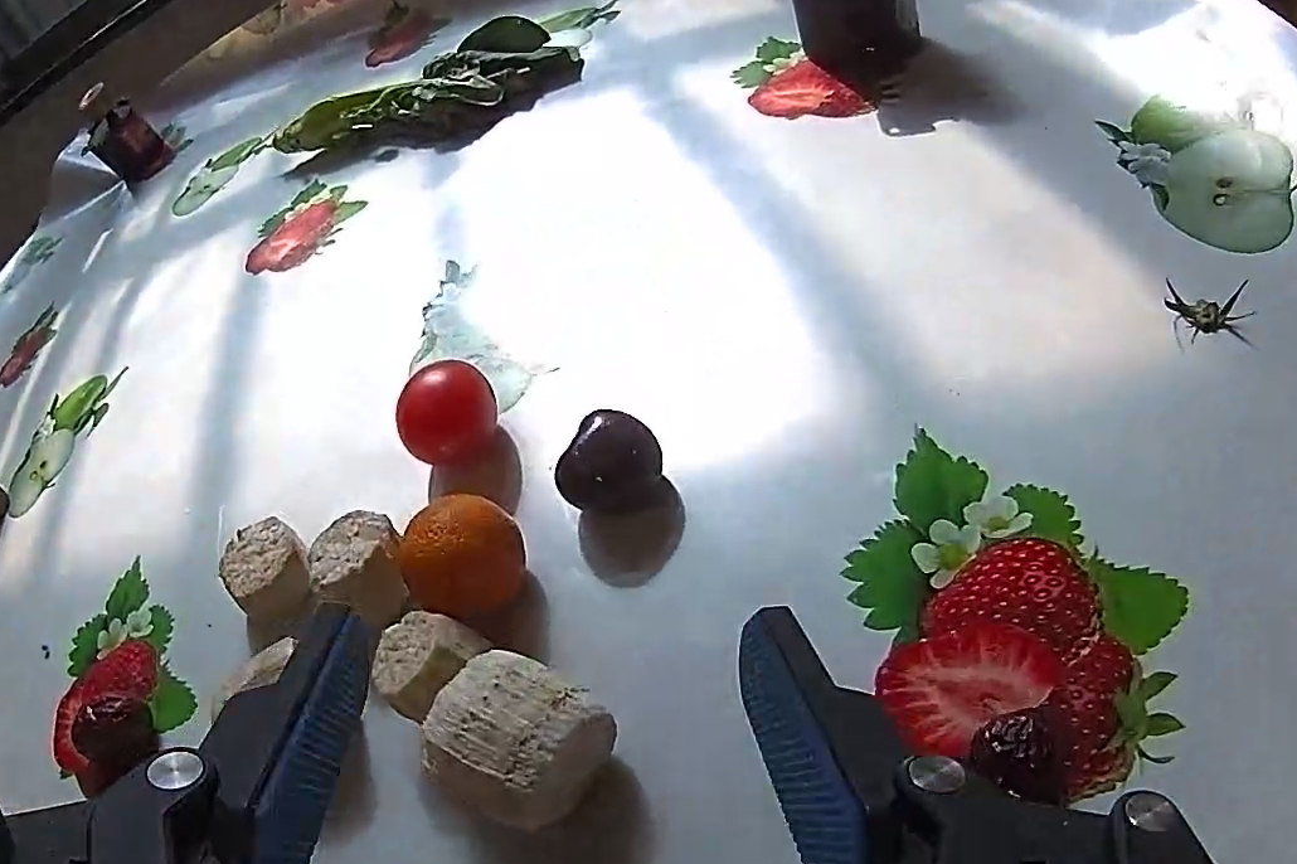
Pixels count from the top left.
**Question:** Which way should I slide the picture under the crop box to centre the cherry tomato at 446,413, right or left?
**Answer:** Right.

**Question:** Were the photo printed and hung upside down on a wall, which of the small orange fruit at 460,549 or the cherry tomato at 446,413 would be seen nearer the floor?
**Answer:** The cherry tomato.

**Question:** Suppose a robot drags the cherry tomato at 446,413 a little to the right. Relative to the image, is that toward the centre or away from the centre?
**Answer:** Toward the centre.

